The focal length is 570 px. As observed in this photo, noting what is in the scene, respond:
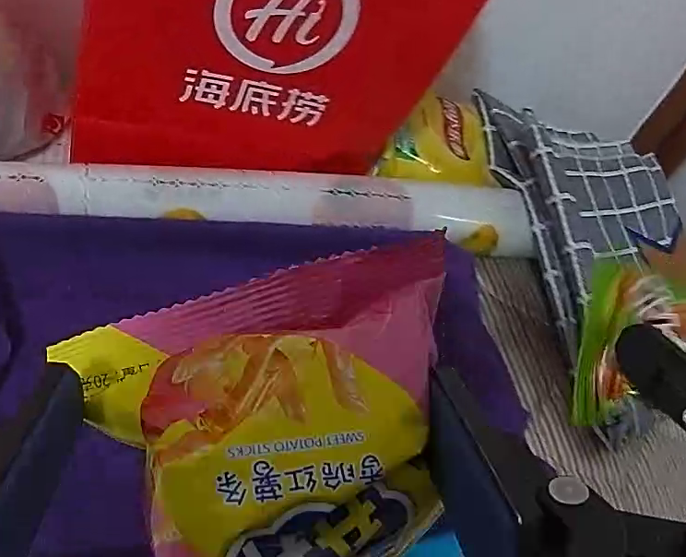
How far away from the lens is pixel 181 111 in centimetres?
34.0

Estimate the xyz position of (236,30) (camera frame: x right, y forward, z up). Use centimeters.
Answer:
(-5.8, 29.8, 14.1)

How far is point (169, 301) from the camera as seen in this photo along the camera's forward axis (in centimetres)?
32.8

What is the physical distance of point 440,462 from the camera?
0.107 meters

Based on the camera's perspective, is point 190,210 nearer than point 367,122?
Yes

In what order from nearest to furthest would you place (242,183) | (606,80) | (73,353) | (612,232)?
(73,353)
(242,183)
(612,232)
(606,80)

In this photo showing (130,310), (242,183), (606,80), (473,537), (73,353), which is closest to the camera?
(473,537)

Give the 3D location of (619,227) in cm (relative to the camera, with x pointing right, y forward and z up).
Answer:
(28.7, 53.5, 4.6)

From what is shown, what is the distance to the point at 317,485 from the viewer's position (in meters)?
0.100

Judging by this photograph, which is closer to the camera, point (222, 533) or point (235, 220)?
point (222, 533)

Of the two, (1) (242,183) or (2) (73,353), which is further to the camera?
(1) (242,183)

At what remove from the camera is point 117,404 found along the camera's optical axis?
107 millimetres

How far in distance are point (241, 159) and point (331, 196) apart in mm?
70

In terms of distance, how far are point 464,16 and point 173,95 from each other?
0.617ft

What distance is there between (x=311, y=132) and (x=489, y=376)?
0.669 ft

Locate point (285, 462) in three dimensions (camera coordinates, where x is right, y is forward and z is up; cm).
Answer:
(-1.0, 10.0, -3.4)

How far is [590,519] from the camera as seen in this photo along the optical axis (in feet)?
0.247

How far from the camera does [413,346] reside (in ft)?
0.392

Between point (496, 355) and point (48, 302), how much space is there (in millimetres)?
286

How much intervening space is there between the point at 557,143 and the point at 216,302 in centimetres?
48.7

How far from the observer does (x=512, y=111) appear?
551 mm

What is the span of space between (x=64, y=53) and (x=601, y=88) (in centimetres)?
57.3

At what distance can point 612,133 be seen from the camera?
2.220ft
